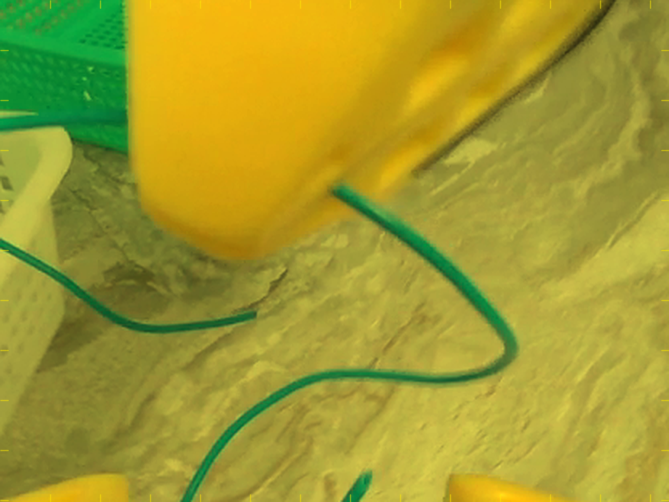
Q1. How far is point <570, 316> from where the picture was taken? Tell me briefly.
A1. About 315mm from the camera.

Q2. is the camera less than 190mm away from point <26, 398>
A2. No.

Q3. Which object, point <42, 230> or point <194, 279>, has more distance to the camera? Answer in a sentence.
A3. Point <194, 279> is the more distant one.

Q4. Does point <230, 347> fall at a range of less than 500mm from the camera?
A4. Yes.

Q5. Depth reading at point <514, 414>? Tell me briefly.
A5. Close to 281mm.

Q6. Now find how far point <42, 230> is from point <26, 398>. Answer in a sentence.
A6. The distance is about 87mm.

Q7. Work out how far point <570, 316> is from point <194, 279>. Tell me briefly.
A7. Estimated: 196mm.

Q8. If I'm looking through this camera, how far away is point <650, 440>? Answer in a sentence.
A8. The camera is 270mm from point <650, 440>.

